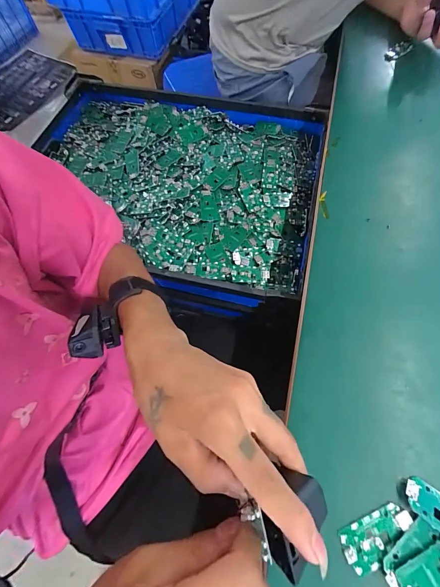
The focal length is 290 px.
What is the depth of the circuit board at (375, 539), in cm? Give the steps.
Edges: (344, 559), (412, 518)
Actual size ~ 6.9 cm
Apparent size = sqrt((412 - 344)**2 + (559 - 518)**2) = 79 px
Distance = focal length * actual size / apparent size = 290 * 6.9 / 79 = 25.3 cm
